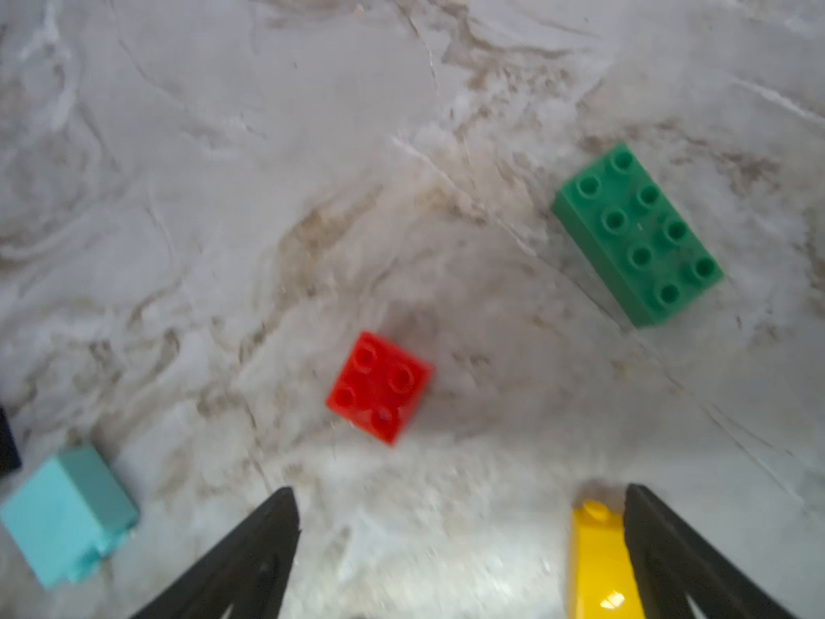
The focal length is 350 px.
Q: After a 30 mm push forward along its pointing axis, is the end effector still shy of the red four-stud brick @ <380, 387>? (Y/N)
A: Y
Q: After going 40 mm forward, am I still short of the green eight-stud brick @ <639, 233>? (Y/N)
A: Y
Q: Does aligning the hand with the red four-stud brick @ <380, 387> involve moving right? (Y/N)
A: N
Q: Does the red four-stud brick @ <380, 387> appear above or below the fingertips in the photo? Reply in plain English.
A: In the photo, the red four-stud brick @ <380, 387> is above the fingertips.
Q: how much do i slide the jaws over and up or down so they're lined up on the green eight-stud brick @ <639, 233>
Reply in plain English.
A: Go 67 mm to the right and 52 mm up.
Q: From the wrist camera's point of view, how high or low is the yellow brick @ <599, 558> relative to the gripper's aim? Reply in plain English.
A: You need 45 mm down.
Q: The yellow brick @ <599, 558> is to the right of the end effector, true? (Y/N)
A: Y
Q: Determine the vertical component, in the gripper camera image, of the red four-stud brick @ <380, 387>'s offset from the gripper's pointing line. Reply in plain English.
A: Offset is 2 mm up.
